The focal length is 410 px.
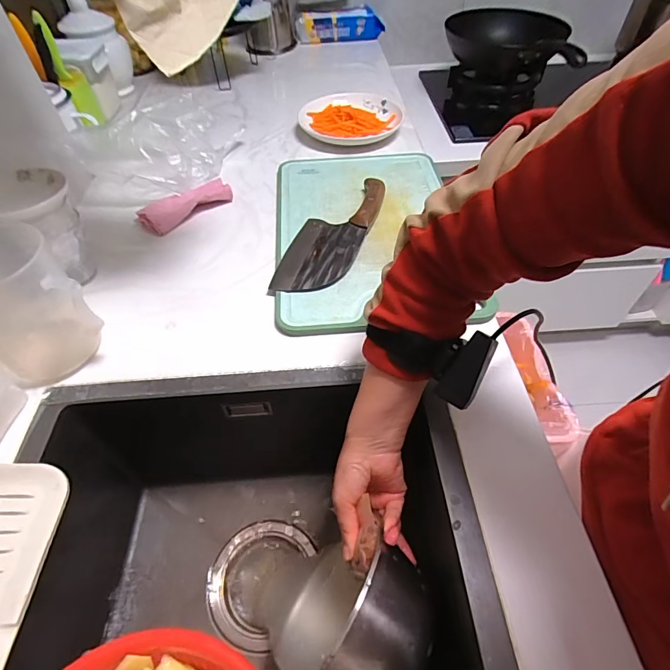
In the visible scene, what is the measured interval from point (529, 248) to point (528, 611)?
27.3 cm

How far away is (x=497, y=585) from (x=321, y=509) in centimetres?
29.0

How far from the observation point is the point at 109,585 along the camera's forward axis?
502 mm

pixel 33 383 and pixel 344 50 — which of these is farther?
pixel 344 50

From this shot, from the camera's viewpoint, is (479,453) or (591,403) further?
(591,403)

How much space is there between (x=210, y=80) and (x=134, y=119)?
0.624m

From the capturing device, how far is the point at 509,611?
0.317m

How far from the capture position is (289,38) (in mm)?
1434

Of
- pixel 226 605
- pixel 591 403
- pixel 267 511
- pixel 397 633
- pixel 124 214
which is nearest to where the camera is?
pixel 397 633

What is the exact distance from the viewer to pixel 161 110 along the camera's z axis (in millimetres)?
657

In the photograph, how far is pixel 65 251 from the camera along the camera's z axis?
0.508m

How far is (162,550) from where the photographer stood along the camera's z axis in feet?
1.785

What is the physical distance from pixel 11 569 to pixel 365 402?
0.325 meters

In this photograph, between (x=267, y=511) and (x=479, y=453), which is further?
(x=267, y=511)

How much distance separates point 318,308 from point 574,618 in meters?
0.379

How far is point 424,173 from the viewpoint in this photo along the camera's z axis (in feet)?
2.413

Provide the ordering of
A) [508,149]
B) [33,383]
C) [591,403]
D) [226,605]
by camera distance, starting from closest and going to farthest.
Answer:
[508,149], [33,383], [226,605], [591,403]

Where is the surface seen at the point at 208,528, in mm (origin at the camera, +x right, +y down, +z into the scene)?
(-173, 266, 567)

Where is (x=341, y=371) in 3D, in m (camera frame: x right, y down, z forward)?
(0.007, 0.041, 0.465)

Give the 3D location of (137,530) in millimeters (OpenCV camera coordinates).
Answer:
(-264, 262, 554)

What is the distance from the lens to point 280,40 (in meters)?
1.363

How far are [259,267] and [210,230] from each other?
0.119 m

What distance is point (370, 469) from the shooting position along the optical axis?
0.405 m
